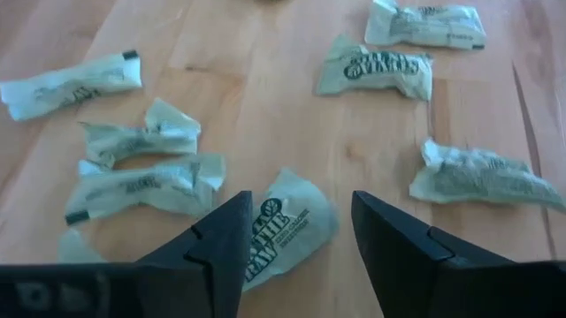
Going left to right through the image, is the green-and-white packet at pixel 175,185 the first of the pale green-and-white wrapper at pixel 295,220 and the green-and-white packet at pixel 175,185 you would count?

yes

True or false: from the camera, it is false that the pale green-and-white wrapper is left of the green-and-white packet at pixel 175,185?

true

